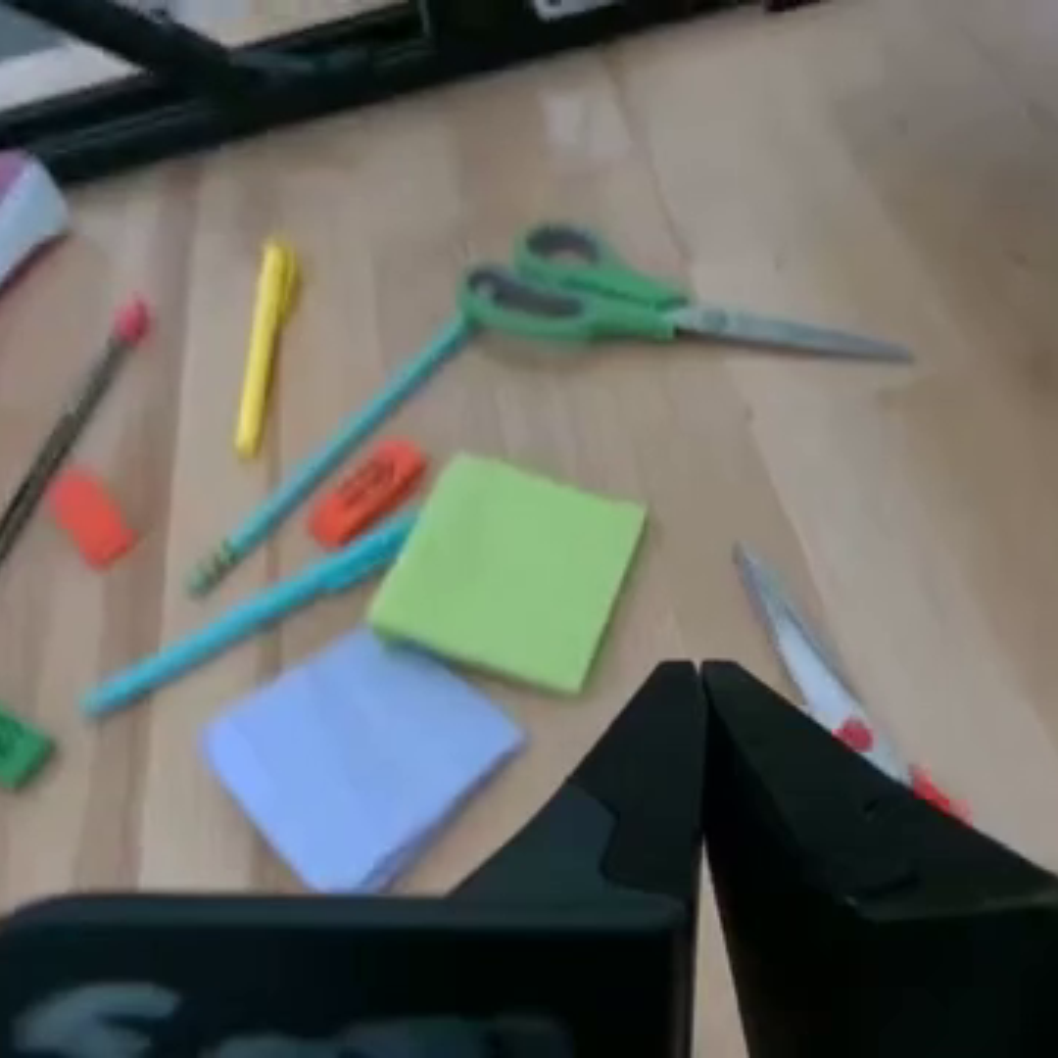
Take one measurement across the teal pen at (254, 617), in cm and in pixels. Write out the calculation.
Actual size ≈ 12.5 cm
Edge pixels: (87, 710), (406, 534)
Size in the image = √((406 - 87)² + (710 - 534)²) = 364 px
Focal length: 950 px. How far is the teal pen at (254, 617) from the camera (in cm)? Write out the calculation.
Depth = focal length · actual size / size in the image = 950 · 12.5 / 364 = 32.6 cm
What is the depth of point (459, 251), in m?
0.451
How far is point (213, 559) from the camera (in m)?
0.361
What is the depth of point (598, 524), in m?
0.336
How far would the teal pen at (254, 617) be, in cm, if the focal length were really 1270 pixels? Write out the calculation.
Depth = focal length · actual size / size in the image = 1270 · 12.5 / 364 = 43.6 cm
